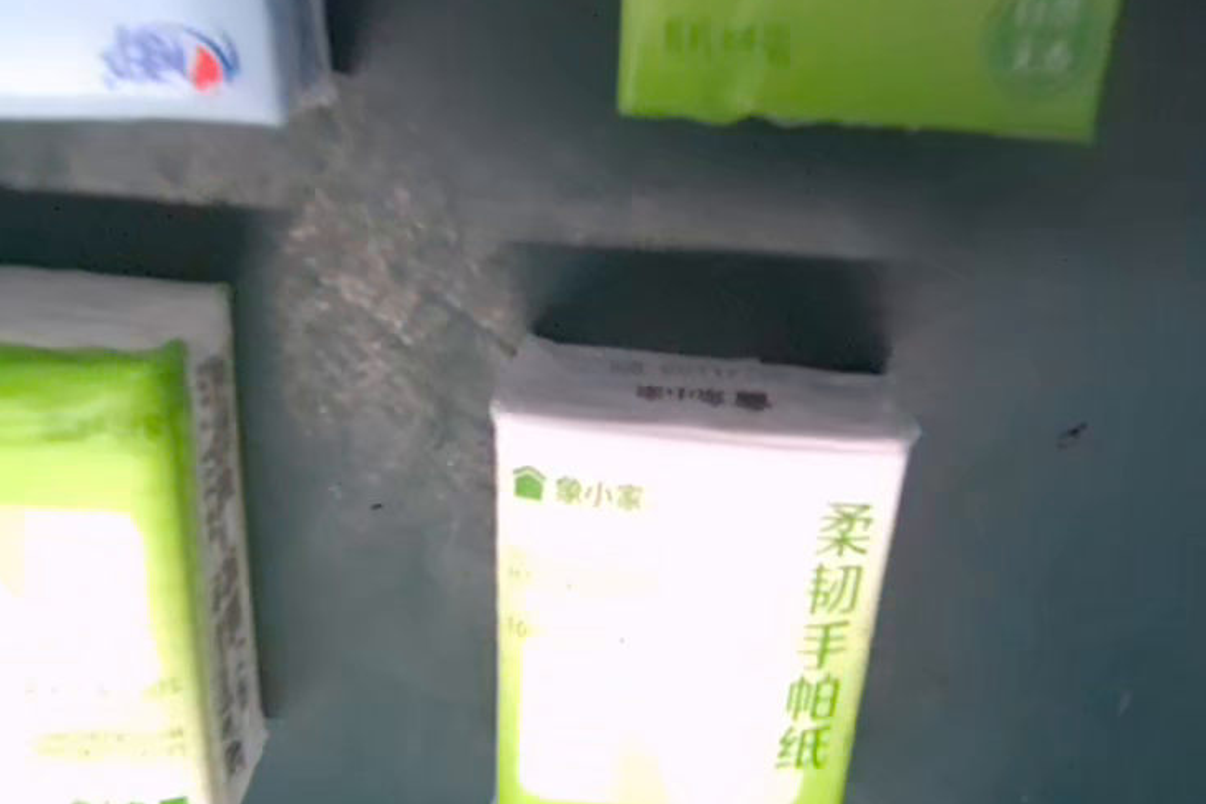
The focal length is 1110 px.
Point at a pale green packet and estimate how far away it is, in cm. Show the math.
Position in the image: (697, 489)
Endpoints: (499, 610), (868, 648)
Apparent size = sqrt((868 - 499)^2 + (648 - 610)^2) = 371 px
True size: about 4.9 cm
Depth = focal length * true size / apparent size = 1110 * 4.9 / 371 = 14.7 cm
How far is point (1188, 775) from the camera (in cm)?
19.6
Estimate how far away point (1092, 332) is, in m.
0.163
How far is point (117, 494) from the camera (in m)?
0.139
